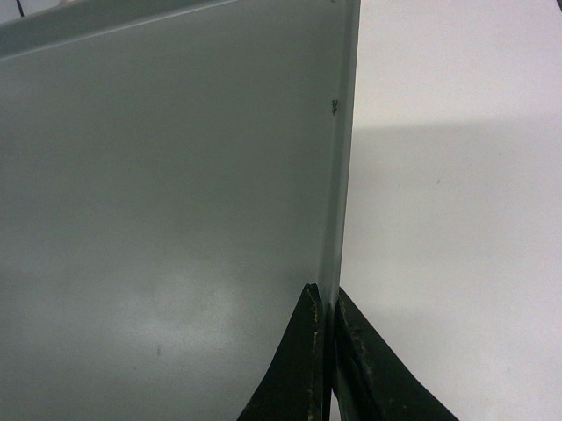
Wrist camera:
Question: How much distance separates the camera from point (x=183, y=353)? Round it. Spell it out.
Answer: twelve centimetres

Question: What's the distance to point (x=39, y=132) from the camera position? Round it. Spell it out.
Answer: twenty centimetres

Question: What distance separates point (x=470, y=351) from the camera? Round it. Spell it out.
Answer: twenty-two centimetres

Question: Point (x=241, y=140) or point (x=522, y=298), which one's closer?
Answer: point (x=241, y=140)

